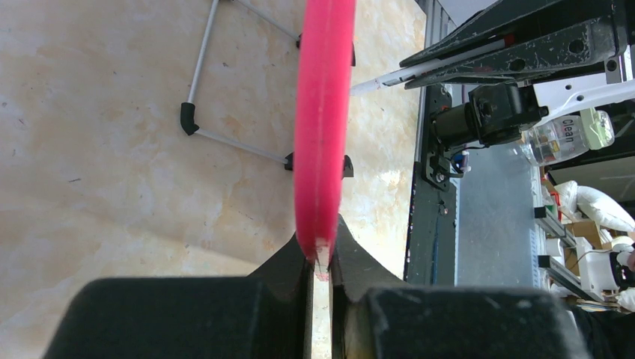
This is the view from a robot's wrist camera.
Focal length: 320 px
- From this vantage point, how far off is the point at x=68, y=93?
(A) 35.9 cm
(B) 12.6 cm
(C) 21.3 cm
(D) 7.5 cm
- C
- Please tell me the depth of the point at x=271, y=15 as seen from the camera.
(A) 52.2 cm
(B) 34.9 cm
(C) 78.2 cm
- B
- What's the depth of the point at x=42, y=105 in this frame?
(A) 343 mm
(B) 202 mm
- B
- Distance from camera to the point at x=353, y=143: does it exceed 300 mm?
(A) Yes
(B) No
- A
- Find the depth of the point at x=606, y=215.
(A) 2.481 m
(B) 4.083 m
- A
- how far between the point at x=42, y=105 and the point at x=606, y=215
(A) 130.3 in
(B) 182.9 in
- A
